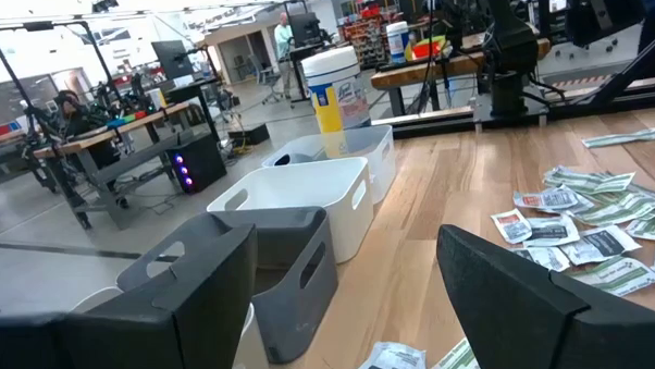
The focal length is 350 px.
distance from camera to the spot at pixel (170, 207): 3.3 m.
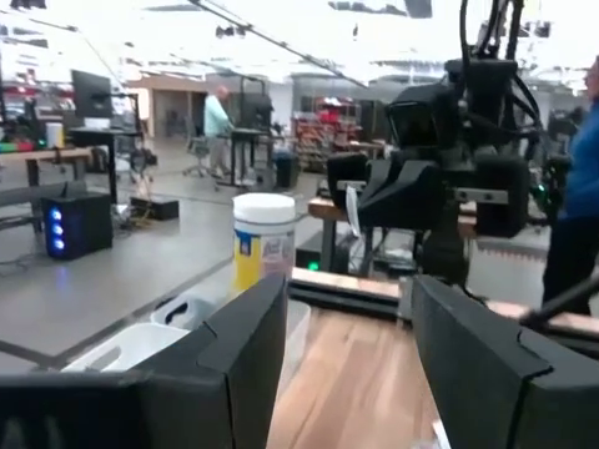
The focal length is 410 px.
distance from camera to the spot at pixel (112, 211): 4.0 m.
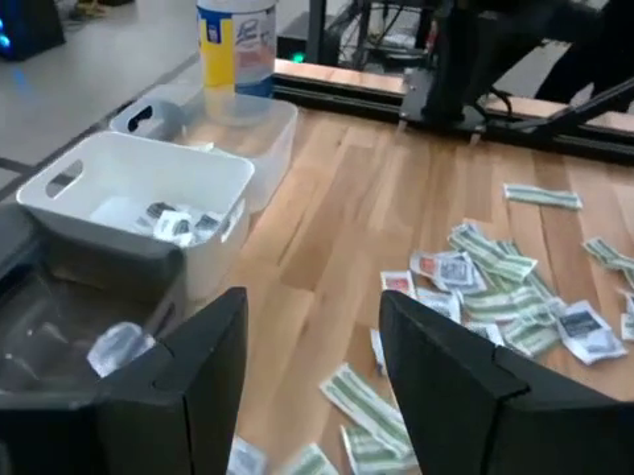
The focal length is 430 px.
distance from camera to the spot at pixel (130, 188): 0.5 m.
